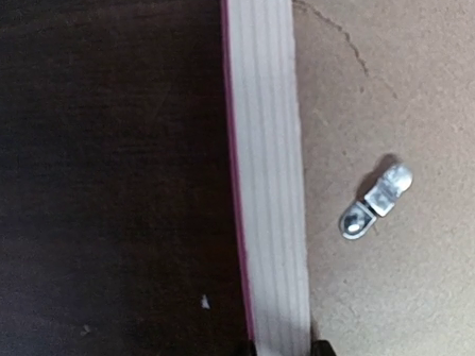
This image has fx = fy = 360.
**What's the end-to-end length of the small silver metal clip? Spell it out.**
Twenty-eight millimetres

